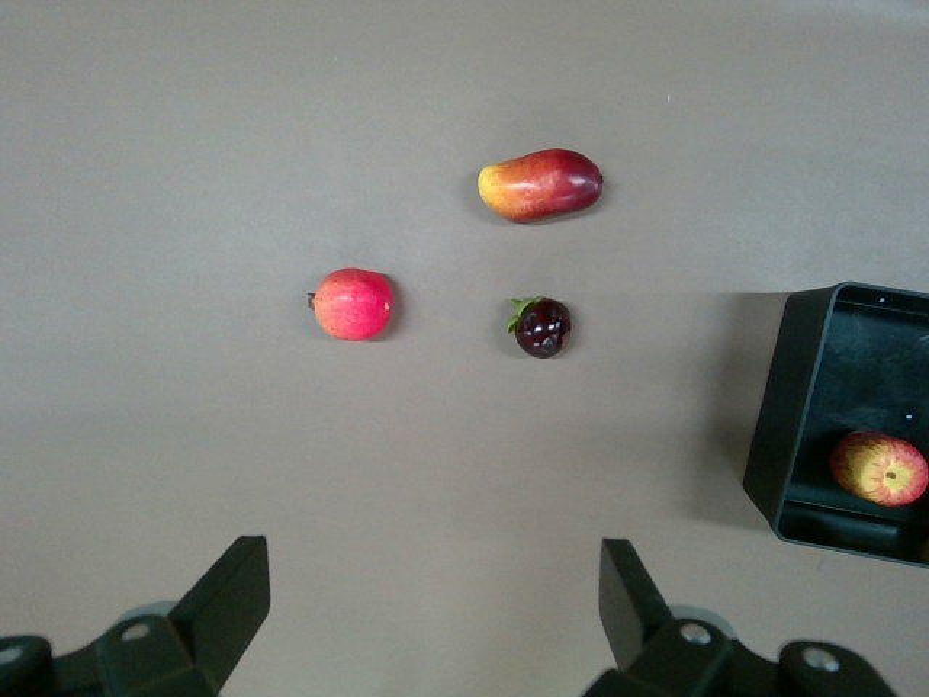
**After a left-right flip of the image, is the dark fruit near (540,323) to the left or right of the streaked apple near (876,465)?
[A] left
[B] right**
[B] right

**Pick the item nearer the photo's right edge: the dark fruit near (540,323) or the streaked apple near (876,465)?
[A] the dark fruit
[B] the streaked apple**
[B] the streaked apple

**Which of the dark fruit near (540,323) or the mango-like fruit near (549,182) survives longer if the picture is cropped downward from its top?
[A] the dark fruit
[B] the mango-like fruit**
[A] the dark fruit

